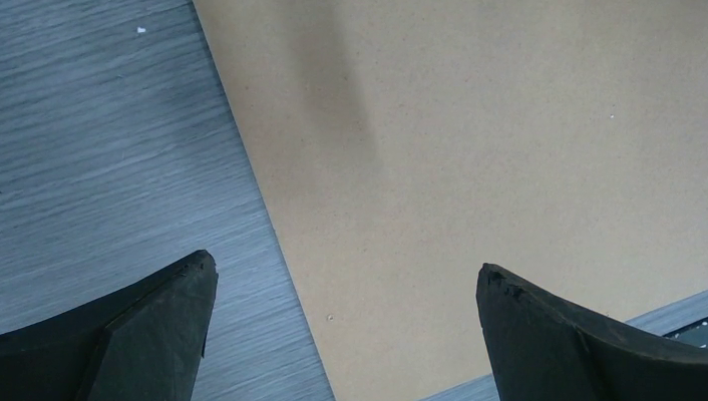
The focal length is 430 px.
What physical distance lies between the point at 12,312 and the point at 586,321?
246 mm

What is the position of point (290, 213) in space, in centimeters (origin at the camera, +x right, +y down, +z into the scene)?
(-3.2, 0.6, 22.1)

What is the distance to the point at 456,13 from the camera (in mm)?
200

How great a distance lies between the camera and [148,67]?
179 millimetres

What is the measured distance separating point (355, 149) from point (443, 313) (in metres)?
0.128

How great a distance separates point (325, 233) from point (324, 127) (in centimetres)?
5.7

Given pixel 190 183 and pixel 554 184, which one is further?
pixel 554 184

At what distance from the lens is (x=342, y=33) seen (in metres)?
0.192

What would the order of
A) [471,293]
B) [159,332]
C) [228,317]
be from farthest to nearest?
[471,293]
[228,317]
[159,332]

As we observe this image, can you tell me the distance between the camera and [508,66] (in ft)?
0.712

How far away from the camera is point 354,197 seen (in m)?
0.226

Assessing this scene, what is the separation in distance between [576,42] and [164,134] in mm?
205

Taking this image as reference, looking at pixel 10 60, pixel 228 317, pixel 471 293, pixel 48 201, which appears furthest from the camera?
pixel 471 293

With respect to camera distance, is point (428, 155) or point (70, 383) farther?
point (428, 155)

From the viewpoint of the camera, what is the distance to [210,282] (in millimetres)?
142

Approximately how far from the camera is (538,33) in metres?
0.214

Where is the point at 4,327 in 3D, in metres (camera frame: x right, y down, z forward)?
(-0.171, 0.062, 0.208)

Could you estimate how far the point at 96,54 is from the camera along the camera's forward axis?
0.173 metres

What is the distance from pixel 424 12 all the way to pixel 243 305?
0.572ft

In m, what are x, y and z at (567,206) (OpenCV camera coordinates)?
(0.131, 0.003, 0.263)

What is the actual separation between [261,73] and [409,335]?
18.2 centimetres

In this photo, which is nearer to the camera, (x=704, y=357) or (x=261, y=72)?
(x=704, y=357)

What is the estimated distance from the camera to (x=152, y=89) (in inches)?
7.19
